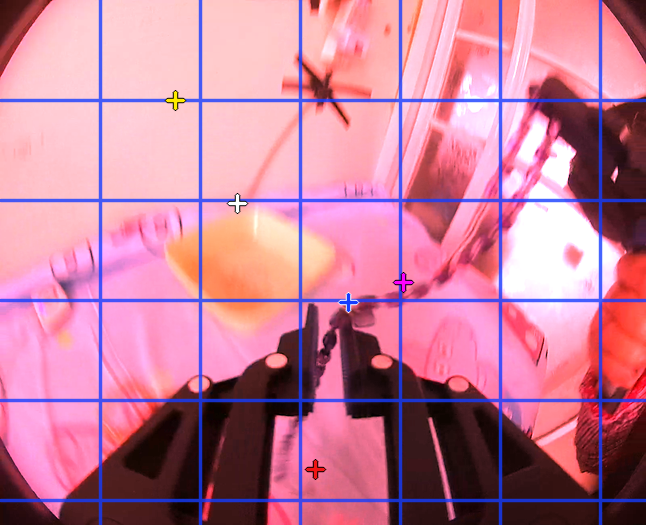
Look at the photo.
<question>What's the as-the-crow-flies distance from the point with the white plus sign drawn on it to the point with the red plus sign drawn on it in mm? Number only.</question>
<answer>399</answer>
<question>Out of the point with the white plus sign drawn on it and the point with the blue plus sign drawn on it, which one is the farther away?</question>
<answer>point with the white plus sign drawn on it</answer>
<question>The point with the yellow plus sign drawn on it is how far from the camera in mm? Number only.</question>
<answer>239</answer>
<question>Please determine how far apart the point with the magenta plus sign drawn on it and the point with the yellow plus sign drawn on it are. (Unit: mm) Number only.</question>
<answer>432</answer>
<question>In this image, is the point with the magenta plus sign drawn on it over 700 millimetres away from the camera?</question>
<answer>Nope.</answer>
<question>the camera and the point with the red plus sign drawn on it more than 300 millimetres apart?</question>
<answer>Nope.</answer>
